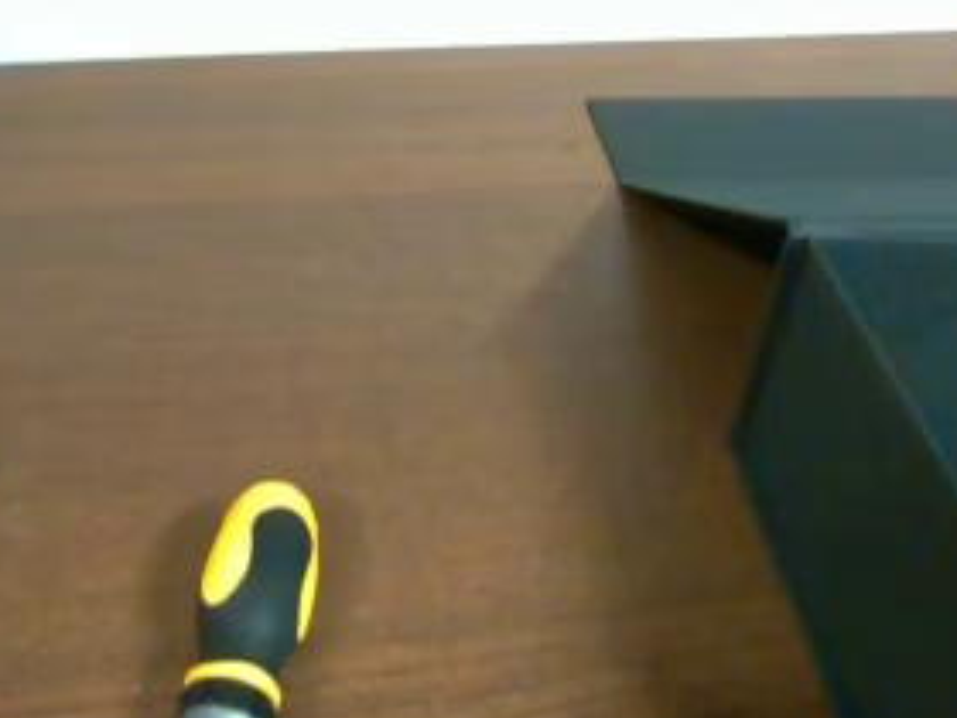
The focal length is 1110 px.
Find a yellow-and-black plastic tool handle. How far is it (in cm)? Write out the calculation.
Pixel: (261, 569)
Edges: (204, 589), (307, 610)
Span in pixels = √((307 - 204)² + (610 - 589)²) = 105 px
Actual span ≈ 2.7 cm
Depth = focal length · actual span / span in pixels = 1110 · 2.7 / 105 = 28.5 cm
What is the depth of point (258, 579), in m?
0.283
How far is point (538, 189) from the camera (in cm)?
48.2
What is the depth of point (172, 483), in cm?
34.8
